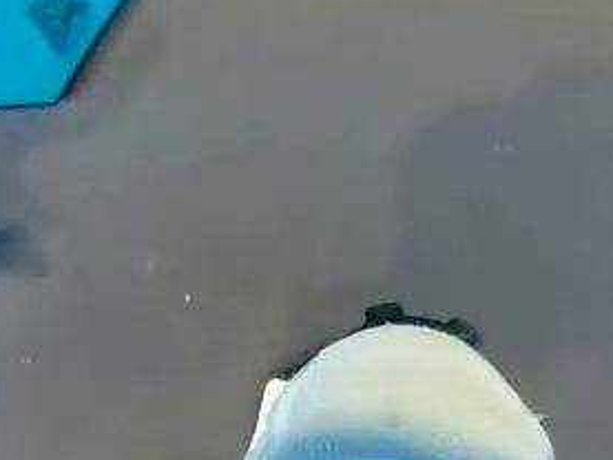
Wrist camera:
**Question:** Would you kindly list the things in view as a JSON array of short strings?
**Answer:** ["grey-brown surface", "rounded pale object with a blue area", "black part behind the pale object", "bright blue item with a dark edge", "dark blurry patch at the left edge"]

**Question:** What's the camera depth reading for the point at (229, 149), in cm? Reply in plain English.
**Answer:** The picture puts the point at (229, 149) at a depth of 21.1 cm.

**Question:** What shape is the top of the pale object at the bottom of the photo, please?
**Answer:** Rounded, like a dome

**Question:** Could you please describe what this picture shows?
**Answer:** A rounded, pale object with a blue area sits at the bottom of a plain grey-brown surface, with part of a bright blue, dark-edged item in the top left corner.

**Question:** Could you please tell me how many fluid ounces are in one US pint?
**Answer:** There are 16 US fluid ounces in one US pint.

